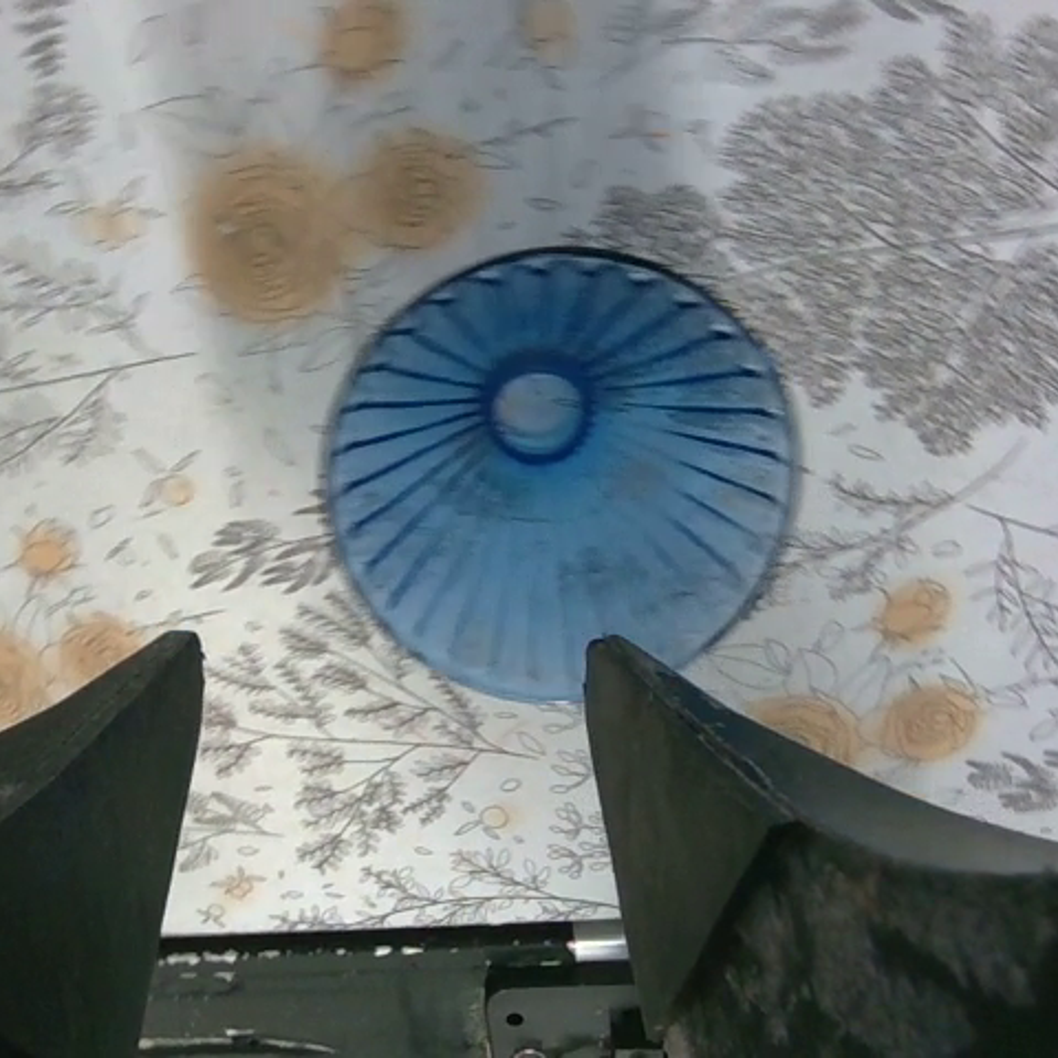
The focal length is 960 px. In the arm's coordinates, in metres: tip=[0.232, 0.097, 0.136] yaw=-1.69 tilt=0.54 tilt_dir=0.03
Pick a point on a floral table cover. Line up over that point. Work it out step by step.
Floral table cover: pixel (27, 232)
Going straight down, the gripper lands at: (438, 454)
Gap right in the image ≈ -0.113 m
Gap up in the image ≈ 0.061 m
Image right, in the arm's axes = (cos(yaw), sin(yaw)) = (cos(-1.69), sin(-1.69)) = (-0.119, -0.993)
Image up, in the arm's axes = (-sin(yaw), cos(yaw)) = (0.993, -0.119)
Move = gap right × image right + gap up × image up = -0.113 × (-0.119, -0.993) + 0.061 × (0.993, -0.119) = (0.074, 0.105) m
New position = tip + move = (0.232, 0.097) + (0.074, 0.105) = (0.306, 0.202) m
Length of the move = √(0.074² + 0.105²) = 0.128 m
Already lined up (within 0.02 m)? 0.128 ≥ 0.02, so no
